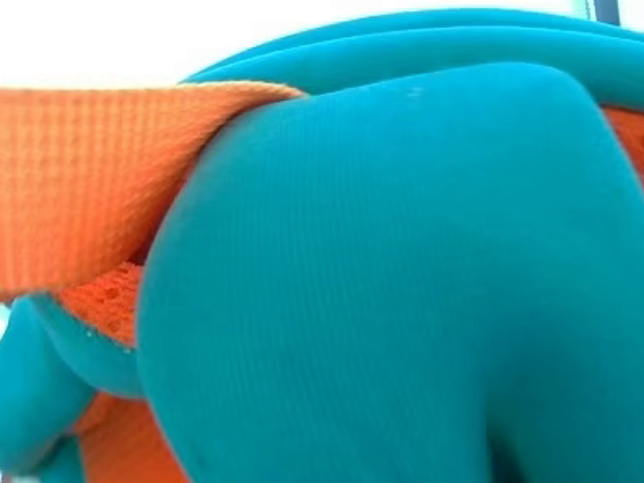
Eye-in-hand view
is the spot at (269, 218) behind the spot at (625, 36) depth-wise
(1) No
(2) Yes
1
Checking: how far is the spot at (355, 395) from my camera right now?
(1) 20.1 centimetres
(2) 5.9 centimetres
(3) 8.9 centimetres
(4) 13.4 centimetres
2
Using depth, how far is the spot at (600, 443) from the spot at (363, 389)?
2.2 centimetres
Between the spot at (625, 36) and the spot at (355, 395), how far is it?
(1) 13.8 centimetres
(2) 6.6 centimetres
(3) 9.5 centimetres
2
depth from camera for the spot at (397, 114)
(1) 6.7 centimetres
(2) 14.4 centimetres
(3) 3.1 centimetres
1
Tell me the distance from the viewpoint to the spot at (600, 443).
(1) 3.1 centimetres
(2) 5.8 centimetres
2
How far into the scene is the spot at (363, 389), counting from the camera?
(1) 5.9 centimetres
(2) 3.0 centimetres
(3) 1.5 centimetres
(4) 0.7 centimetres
1
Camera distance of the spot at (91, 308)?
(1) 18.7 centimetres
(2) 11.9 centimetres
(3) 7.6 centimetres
3
